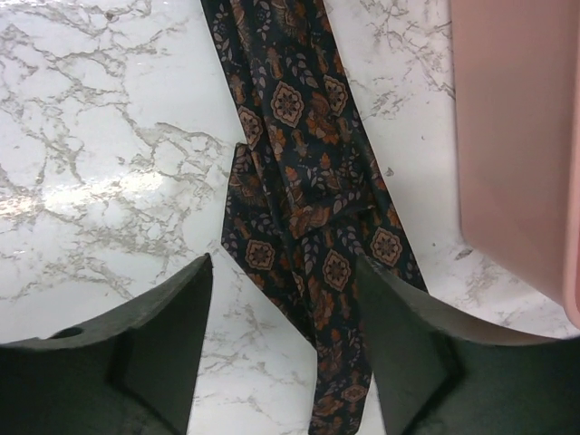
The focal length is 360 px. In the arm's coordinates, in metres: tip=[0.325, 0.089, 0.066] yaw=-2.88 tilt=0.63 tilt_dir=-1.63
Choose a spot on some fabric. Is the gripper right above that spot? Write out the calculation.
Fabric: pixel (309, 206)
Where the gripper would land: (264, 233)
Error right in the image ≈ 0.021 m
Error up in the image ≈ 0.018 m
Image right, in the arm's axes = (cos(yaw), sin(yaw)) = (cos(-2.88), sin(-2.88)) = (-0.966, -0.259)
Image up, in the arm's axes = (-sin(yaw), cos(yaw)) = (0.259, -0.966)
Move = error right × image right + error up × image up = 0.021 × (-0.966, -0.259) + 0.018 × (0.259, -0.966) = (-0.016, -0.023) m
Goal = tip + move = (0.325, 0.089) + (-0.016, -0.023) = (0.309, 0.066) m
Length of the move = √((-0.016)² + (-0.023)²) = 0.028 m
Lined up (within 0.02 m)? 0.028 ≥ 0.02, so no
